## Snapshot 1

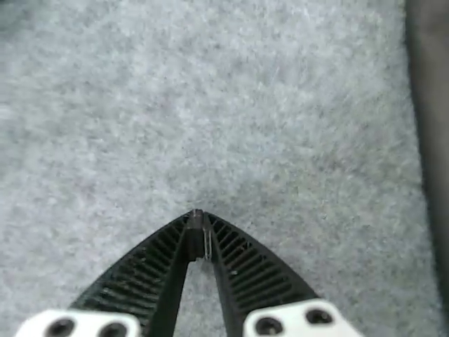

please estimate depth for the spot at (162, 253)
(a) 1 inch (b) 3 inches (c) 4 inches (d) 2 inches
(c) 4 inches
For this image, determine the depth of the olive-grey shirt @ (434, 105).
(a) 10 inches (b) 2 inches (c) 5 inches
(c) 5 inches
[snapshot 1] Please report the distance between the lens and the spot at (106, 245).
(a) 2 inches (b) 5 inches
(b) 5 inches
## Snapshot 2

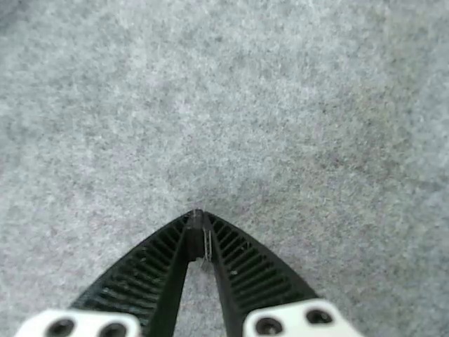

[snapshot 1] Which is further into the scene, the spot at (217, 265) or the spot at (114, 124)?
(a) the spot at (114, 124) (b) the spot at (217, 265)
(a) the spot at (114, 124)
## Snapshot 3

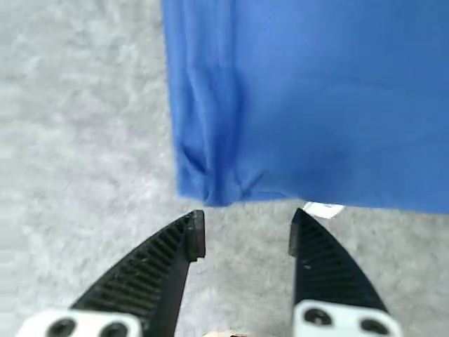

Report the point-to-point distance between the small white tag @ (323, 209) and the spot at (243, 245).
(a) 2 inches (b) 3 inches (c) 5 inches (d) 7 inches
(a) 2 inches
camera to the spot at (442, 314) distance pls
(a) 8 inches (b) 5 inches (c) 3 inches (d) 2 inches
(a) 8 inches
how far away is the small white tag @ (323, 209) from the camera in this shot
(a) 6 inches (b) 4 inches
(a) 6 inches
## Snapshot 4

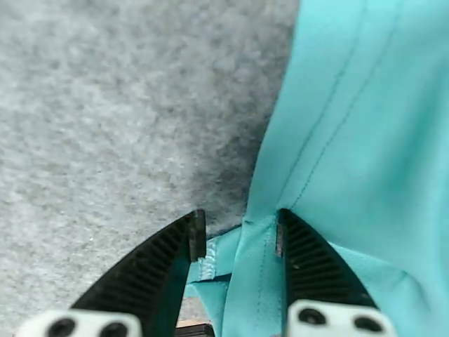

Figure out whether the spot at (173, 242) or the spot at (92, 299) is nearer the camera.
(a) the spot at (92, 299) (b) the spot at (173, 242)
(a) the spot at (92, 299)
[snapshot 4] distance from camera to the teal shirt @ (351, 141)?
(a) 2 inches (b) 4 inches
(b) 4 inches
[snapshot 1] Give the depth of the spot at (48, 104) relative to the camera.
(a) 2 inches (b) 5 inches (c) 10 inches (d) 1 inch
(b) 5 inches
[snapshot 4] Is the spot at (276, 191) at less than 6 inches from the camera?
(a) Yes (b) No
(a) Yes
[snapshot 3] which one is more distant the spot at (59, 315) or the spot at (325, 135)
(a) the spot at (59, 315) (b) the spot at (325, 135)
(b) the spot at (325, 135)
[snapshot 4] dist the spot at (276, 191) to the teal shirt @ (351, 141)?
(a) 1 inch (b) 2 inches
(a) 1 inch
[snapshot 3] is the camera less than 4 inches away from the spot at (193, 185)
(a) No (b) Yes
(a) No
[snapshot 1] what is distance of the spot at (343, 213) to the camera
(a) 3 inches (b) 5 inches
(b) 5 inches
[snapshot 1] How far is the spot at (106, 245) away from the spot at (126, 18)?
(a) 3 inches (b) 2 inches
(a) 3 inches
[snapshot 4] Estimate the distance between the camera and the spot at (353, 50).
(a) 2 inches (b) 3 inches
(b) 3 inches
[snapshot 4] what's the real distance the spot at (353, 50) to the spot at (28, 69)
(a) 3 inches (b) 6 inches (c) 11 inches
(a) 3 inches
